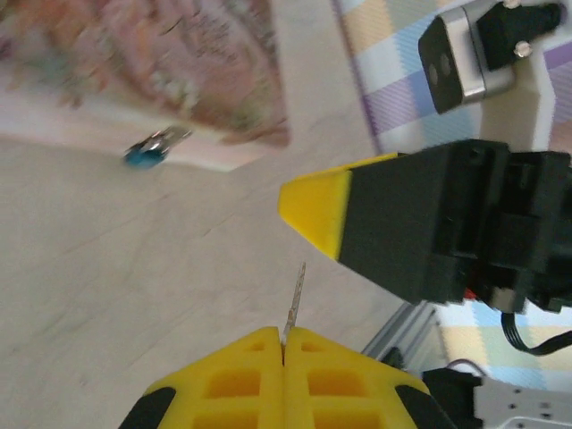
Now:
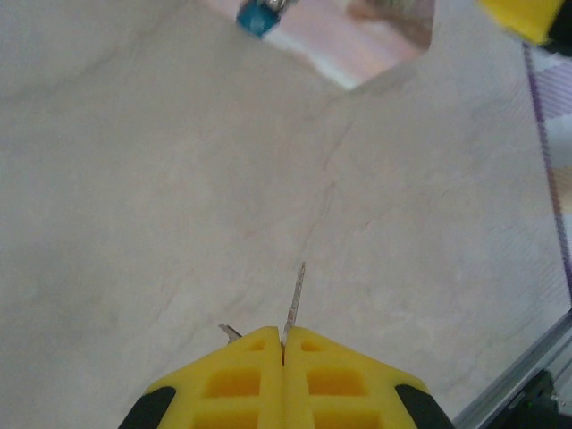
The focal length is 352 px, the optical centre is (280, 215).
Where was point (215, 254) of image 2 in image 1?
[21, 275]
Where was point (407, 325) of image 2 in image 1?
[258, 325]
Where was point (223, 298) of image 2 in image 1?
[34, 322]
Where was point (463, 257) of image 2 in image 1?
[311, 257]
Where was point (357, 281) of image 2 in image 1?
[199, 288]
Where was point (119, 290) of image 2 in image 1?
out of view
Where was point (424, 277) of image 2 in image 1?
[273, 278]
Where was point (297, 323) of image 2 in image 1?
[130, 338]
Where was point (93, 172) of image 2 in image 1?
out of view
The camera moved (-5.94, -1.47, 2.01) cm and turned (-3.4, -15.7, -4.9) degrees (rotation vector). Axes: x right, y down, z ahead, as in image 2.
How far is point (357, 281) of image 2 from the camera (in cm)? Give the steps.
In image 1: (199, 288)
Lens distortion: small
Corrected for the turn = (199, 288) rotated by (3.4, 15.7, 4.9) degrees = (292, 262)
Disparity in x = 292 - 357 = -65 px
Pixels from centre = 292 - 280 = 12 px
Depth = (focal length · move right - pixels from centre · move ahead) / disparity = (352 · (-5.94) - 12 · 2.01) / (-65) = (-2090.88 - 24.12) / (-65) = -2115 / (-65) = 32.5 cm
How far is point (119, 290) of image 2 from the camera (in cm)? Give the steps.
In image 1: out of view, so can't triangulate
Depth by eye ≈ 21.5 cm
